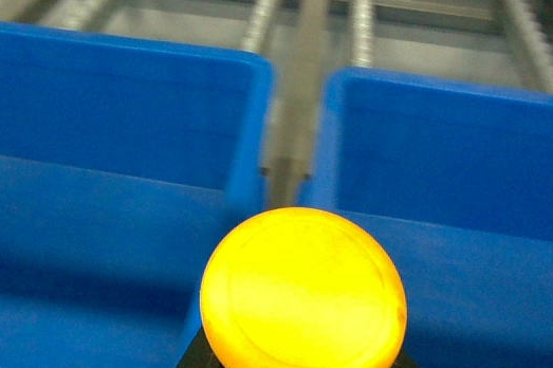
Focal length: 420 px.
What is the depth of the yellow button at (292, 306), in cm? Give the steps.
Real size ≈ 3.5 cm
Edge pixels: (201, 306), (405, 306)
Apparent size = 405 − 201 = 204 px
Depth = focal length × real size / apparent size = 420 × 3.5 / 204 = 7.2 cm
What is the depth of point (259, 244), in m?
0.07
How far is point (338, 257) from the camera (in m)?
0.07
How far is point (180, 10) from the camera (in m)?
0.93
